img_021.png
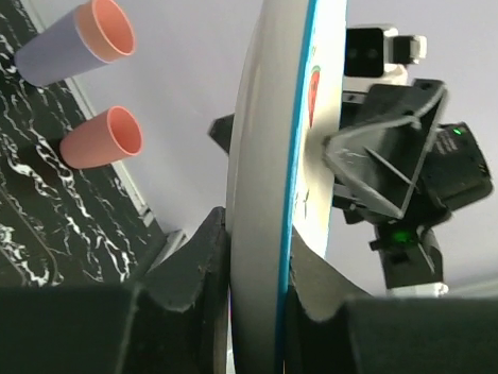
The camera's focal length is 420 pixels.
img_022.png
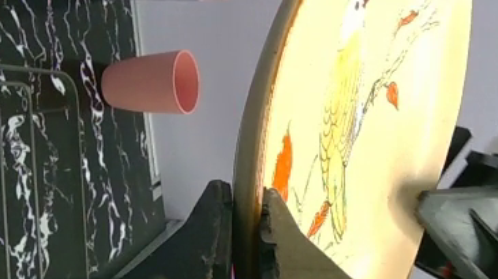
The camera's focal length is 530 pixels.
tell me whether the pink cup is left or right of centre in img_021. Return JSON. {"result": "left"}
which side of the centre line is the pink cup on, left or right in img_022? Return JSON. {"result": "left"}
